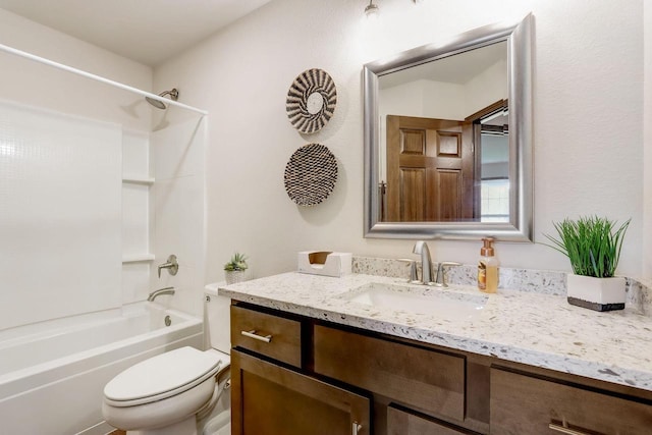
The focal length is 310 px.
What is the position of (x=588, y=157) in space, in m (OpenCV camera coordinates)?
(0.84, -0.19, 1.00)

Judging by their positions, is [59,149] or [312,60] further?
[59,149]

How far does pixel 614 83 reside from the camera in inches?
38.2

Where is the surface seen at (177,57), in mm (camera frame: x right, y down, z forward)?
(-1145, -1235, 2430)

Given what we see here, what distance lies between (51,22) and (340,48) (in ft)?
6.46

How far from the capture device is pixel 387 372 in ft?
2.57

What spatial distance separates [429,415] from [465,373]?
0.14 meters

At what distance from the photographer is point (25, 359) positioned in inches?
73.1

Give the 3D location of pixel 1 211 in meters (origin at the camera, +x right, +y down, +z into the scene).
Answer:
(-1.91, -0.04, 1.86)

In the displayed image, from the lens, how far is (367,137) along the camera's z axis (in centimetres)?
144

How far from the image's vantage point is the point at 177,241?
235 centimetres

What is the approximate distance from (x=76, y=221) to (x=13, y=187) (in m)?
0.37

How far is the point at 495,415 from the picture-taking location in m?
0.65

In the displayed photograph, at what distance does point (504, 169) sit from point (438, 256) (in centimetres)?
41

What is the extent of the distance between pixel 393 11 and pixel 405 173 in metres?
0.72

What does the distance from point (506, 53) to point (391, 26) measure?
0.51 metres

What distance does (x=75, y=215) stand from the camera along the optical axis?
214cm

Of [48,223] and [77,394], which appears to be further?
[48,223]

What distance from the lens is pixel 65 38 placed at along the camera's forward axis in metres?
2.17

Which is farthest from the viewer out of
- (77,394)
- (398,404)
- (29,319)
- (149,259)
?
(149,259)

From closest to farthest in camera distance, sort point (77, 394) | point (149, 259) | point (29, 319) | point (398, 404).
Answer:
1. point (398, 404)
2. point (77, 394)
3. point (29, 319)
4. point (149, 259)

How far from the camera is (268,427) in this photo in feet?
3.39

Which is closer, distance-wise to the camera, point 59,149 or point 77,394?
point 77,394
